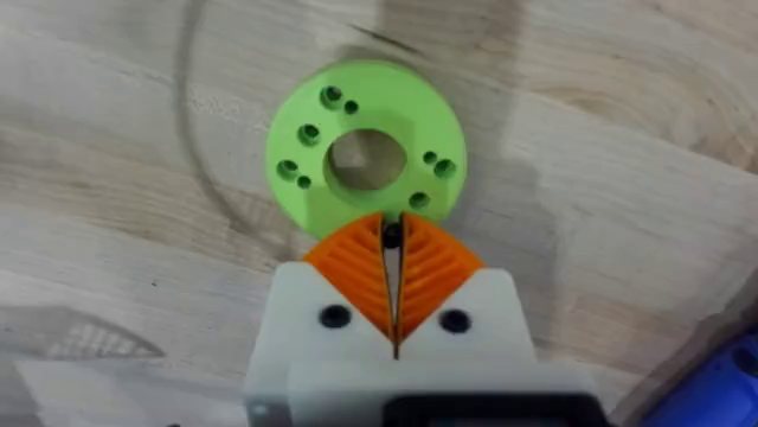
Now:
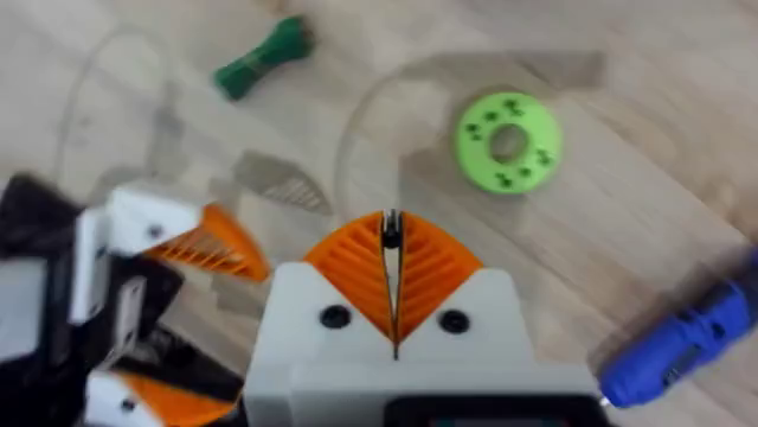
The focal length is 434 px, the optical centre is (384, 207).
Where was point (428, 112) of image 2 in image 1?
[218, 166]
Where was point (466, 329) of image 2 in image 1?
on the gripper
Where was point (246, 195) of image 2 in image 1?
[20, 363]
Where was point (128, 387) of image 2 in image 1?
out of view
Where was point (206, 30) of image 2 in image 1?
out of view
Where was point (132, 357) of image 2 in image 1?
out of view
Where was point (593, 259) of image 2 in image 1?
[585, 298]
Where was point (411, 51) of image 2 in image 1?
[129, 70]
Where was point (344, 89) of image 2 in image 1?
[55, 175]
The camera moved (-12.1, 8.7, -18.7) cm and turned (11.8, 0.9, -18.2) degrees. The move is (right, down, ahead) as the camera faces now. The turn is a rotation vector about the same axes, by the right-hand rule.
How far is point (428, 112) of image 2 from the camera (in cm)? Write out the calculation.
Same point in image 1: (218, 166)
Lens distortion: small
With the camera's turn undone = (218, 166) rotated by (-11.8, -0.9, 18.2) degrees = (219, 203)
Shift in x = 219 - 428 = -209 px
Pixels from centre = 219 - 384 = -165 px
Depth = (focal length * move right - pixels from centre * move ahead) / shift = (434 * (-12.1) - (-165) * (-18.7)) / (-209) = (-5251.4 - 3085.5) / (-209) = -8336.9 / (-209) = 39.9 cm
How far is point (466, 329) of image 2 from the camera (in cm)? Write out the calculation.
Same point in image 1: it moves with the camera, so can't triangulate
Estimated depth ≈ 12.2 cm
